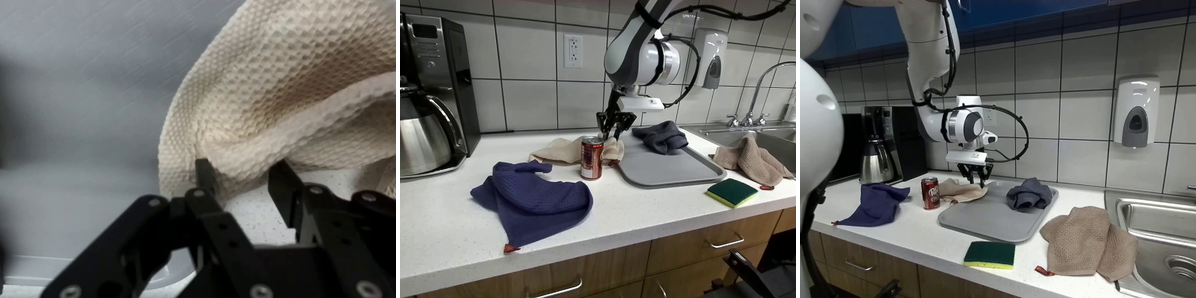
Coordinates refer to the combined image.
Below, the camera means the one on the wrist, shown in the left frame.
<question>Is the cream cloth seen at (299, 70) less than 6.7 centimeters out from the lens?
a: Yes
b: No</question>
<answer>b</answer>
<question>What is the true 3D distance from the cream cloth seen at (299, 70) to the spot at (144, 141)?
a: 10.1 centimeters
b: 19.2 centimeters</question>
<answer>a</answer>
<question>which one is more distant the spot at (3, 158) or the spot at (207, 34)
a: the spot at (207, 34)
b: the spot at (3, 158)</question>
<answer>b</answer>
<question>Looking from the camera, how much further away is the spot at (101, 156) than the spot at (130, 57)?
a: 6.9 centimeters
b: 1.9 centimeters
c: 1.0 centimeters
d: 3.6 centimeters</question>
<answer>d</answer>
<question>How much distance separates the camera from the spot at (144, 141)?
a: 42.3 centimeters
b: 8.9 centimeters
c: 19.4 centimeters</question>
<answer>c</answer>
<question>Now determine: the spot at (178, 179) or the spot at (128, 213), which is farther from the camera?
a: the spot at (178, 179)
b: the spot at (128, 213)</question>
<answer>a</answer>
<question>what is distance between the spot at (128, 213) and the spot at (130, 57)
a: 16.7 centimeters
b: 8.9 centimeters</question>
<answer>b</answer>
